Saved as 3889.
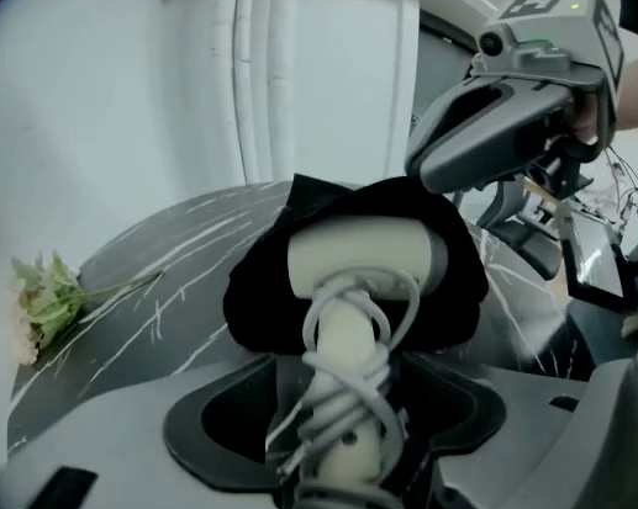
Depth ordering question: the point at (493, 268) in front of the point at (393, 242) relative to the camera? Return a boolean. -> false
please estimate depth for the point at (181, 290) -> 18 centimeters
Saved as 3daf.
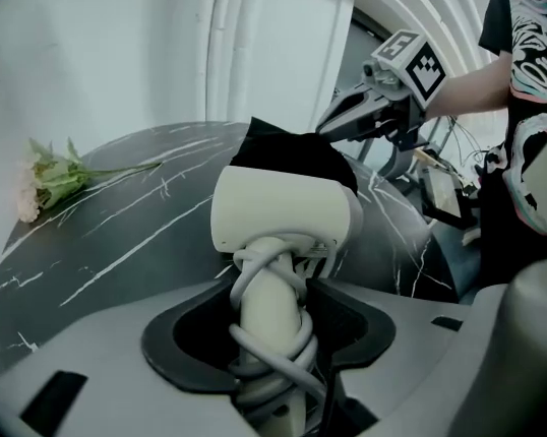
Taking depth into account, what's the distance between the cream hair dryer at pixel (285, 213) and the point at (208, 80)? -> 74 centimeters
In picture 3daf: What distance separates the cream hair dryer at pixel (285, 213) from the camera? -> 12 centimeters
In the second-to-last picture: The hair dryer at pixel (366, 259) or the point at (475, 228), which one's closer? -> the hair dryer at pixel (366, 259)
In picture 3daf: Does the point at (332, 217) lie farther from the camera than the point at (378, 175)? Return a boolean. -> false
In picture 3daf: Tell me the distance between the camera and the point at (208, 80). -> 47 centimeters
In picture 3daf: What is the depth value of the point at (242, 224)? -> 11 centimeters
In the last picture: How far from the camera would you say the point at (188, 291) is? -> 8 centimeters
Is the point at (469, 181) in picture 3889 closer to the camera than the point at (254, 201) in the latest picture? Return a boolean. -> true
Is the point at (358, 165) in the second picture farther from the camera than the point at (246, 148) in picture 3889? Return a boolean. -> false
